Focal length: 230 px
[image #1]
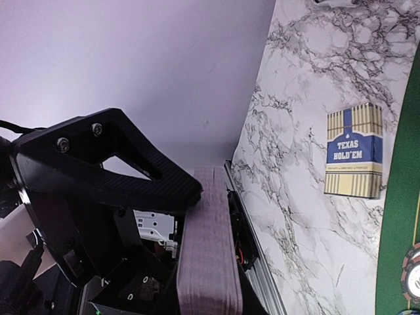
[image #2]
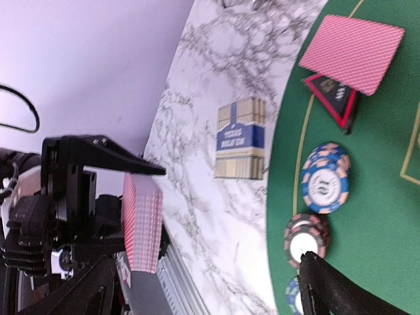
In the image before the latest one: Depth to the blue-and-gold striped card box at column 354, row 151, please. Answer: The blue-and-gold striped card box at column 354, row 151 is at a depth of 186mm.
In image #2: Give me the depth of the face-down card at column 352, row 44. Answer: The face-down card at column 352, row 44 lies at roughly 144mm from the camera.
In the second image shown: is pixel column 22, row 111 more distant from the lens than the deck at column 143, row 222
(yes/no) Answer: Yes
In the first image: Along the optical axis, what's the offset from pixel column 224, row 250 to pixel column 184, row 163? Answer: The depth gap between pixel column 224, row 250 and the farther pixel column 184, row 163 is 584mm.
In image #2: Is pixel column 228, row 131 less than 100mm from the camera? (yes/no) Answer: No
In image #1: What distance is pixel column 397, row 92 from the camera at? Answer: The depth of pixel column 397, row 92 is 151mm.
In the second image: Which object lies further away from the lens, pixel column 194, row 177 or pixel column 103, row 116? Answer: For pixel column 194, row 177 versus pixel column 103, row 116, the deeper object is pixel column 103, row 116.
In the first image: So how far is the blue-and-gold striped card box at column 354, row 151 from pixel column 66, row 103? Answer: A string stretched from the blue-and-gold striped card box at column 354, row 151 to pixel column 66, row 103 would measure 627mm.
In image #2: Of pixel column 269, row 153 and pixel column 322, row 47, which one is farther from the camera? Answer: Of pixel column 322, row 47 and pixel column 269, row 153, the more distant from the viewpoint is pixel column 269, row 153.
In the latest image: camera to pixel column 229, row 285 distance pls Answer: Along the camera's viewing axis, pixel column 229, row 285 is 256mm out.
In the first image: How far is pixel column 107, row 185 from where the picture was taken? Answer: Measured from the camera, pixel column 107, row 185 is 77mm away.
